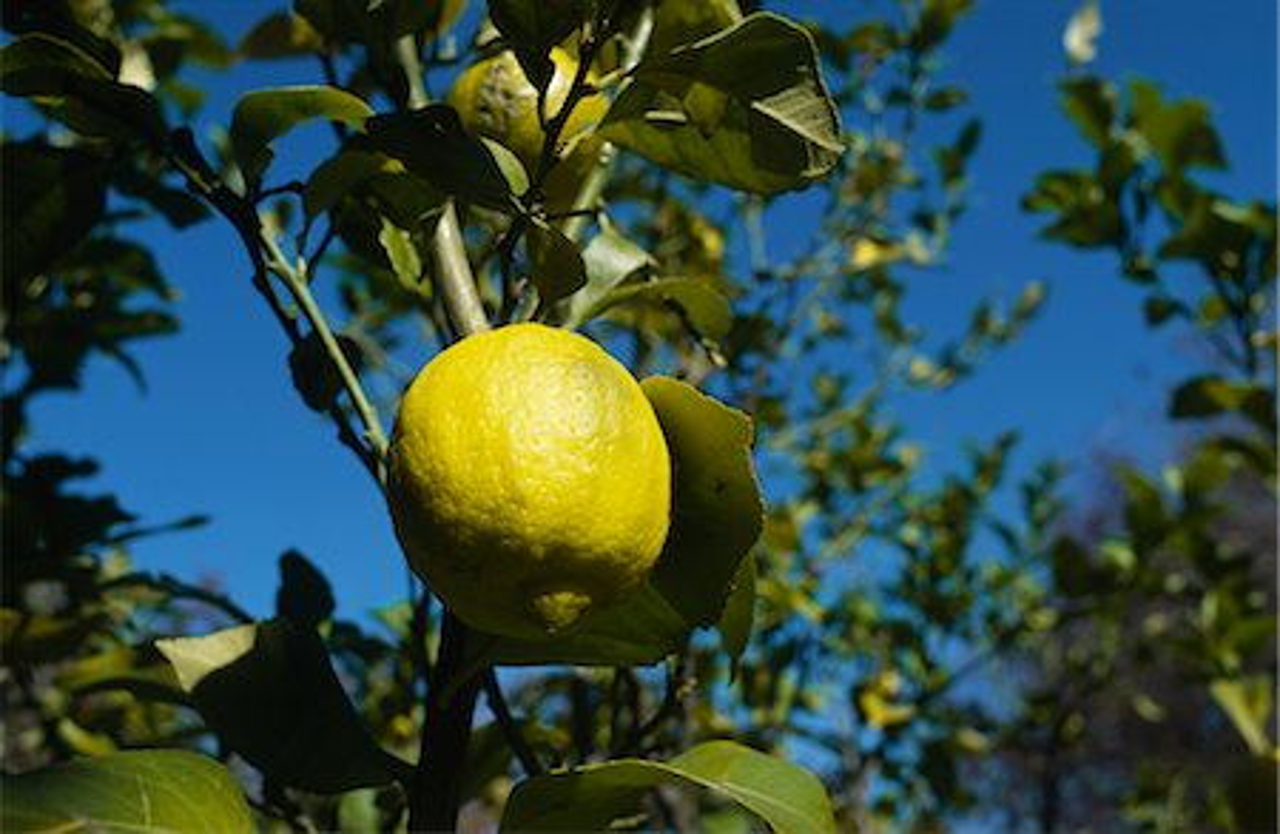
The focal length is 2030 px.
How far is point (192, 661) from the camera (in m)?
0.542
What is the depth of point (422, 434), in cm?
48.4
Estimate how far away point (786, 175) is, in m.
0.545
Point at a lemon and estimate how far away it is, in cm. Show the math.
Pixel: (530, 479)
Endpoints: (504, 328), (553, 633)
Span in the image = sqrt((553 - 504)^2 + (633 - 328)^2) = 309 px
True span: about 7.3 cm
Depth = focal length * true span / span in the image = 2030 * 7.3 / 309 = 48.0 cm
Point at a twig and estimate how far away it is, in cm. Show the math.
Pixel: (510, 727)
Endpoints: (484, 676), (536, 775)
Span in the image = sqrt((536 - 484)^2 + (775 - 676)^2) = 112 px
True span: about 3.2 cm
Depth = focal length * true span / span in the image = 2030 * 3.2 / 112 = 58.0 cm
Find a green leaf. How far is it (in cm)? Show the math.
Pixel: (692, 767)
Endpoints: (507, 801), (820, 784)
Span in the image = sqrt((820 - 507)^2 + (801 - 784)^2) = 313 px
True span: about 7.7 cm
Depth = focal length * true span / span in the image = 2030 * 7.7 / 313 = 49.9 cm
